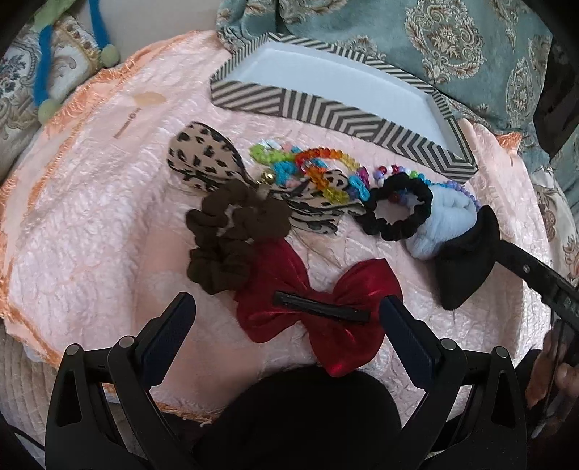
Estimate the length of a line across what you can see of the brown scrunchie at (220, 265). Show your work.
Real size ~ 6.6 cm
Opposite edges: (189, 278), (259, 198)
Size in the image = sqrt((259 - 189)**2 + (278 - 198)**2) = 106 px
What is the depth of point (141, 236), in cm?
13.2
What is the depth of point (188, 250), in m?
0.138
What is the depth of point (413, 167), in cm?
21.5
